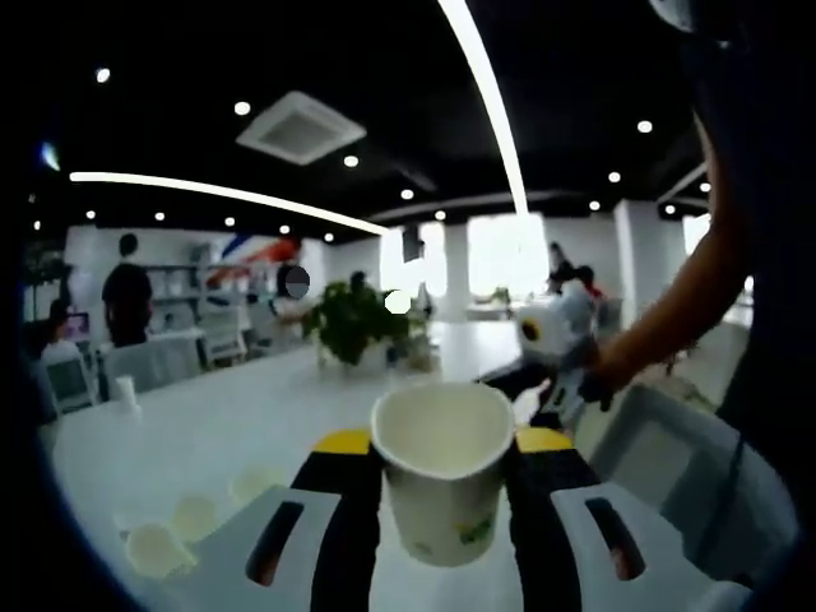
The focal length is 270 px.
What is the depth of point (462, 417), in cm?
11.2
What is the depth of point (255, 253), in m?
4.61
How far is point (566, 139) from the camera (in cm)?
249.4
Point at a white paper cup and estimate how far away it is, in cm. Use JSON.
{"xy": [443, 434], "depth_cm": 10.9}
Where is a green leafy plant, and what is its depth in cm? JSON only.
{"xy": [349, 319], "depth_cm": 73.1}
